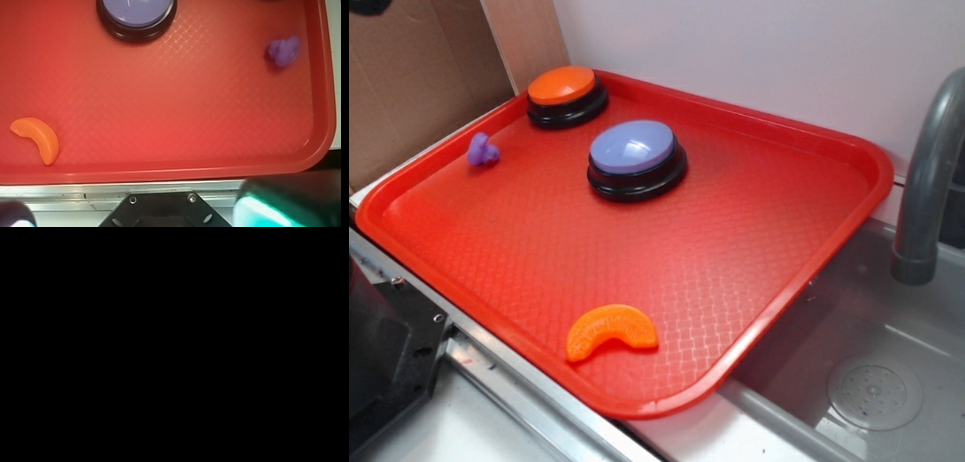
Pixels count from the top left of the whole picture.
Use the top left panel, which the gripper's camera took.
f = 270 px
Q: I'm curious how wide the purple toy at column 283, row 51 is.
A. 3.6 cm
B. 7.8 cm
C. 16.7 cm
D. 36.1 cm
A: A
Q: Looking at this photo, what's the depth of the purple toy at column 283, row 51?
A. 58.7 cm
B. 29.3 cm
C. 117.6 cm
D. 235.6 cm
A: B
